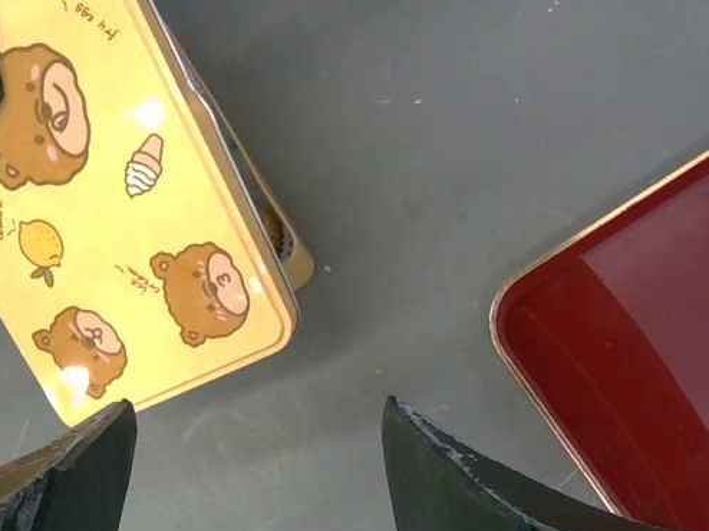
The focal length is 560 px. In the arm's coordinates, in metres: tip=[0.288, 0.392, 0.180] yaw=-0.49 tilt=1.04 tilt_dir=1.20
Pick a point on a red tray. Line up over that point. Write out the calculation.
Red tray: at (612, 329)
Where the gripper would land: (324, 420)
Offset right in the picture ≈ 0.145 m
Offset up in the picture ≈ 0.045 m
Picture right, in the arm's axes = (cos(yaw), sin(yaw)) = (cos(-0.49), sin(-0.49)) = (0.882, -0.471)
Picture up, in the arm's axes = (-sin(yaw), cos(yaw)) = (0.471, 0.882)
Move = offset right × picture right + offset up × picture up = 0.145 × (0.882, -0.471) + 0.045 × (0.471, 0.882) = (0.149, -0.029) m
New position = tip + move = (0.288, 0.392) + (0.149, -0.029) = (0.437, 0.363) m
Distance to move = √(0.149² + (-0.029)²) = 0.152 m
Lined up to begin with (within 0.02 m)? 0.152 ≥ 0.02, so no
